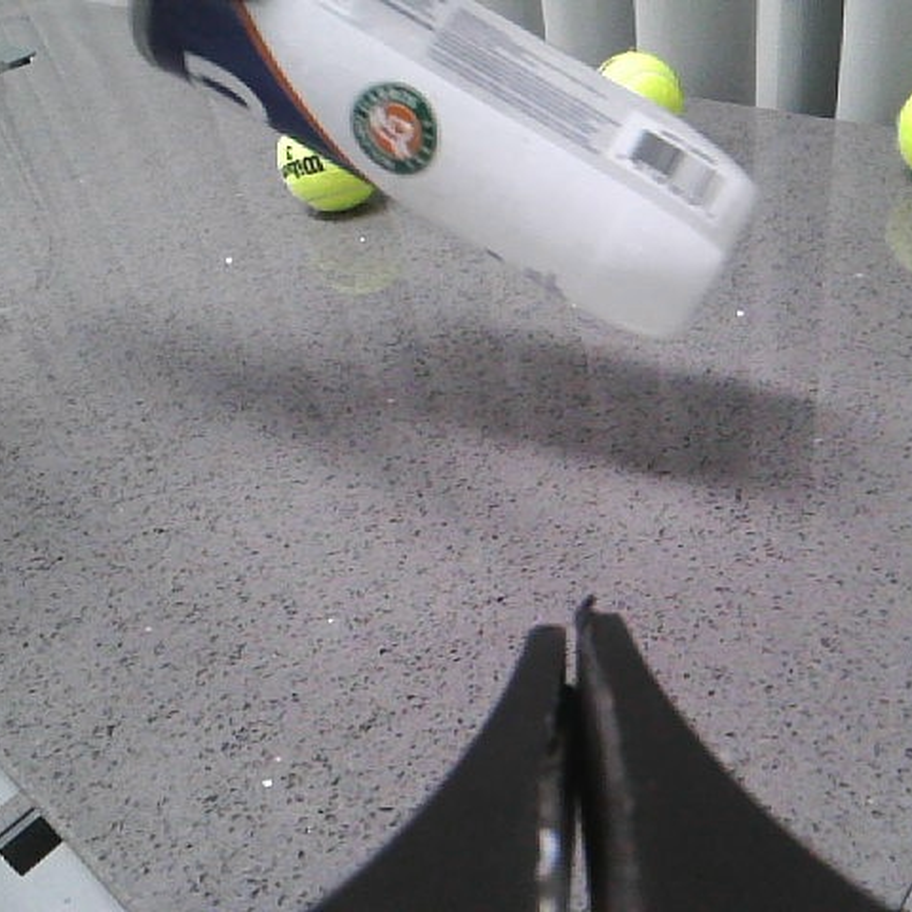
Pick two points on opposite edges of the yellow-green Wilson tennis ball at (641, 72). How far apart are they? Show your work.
True size ≈ 5.2 cm
Opposite edges: (612, 57), (684, 95)
Size in pixels = √((684 − 612)² + (95 − 57)²) = 81 px
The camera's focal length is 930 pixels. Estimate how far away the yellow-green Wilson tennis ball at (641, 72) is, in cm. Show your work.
Distance = focal length × true size ÷ size in pixels = 930 × 5.2 ÷ 81 = 59.7 cm
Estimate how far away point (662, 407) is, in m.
0.412
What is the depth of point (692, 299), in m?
0.292
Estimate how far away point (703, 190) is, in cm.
28.8
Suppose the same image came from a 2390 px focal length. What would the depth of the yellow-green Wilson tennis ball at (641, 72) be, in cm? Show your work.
Distance = focal length × true size ÷ size in pixels = 2390 × 5.2 ÷ 81 = 153.4 cm
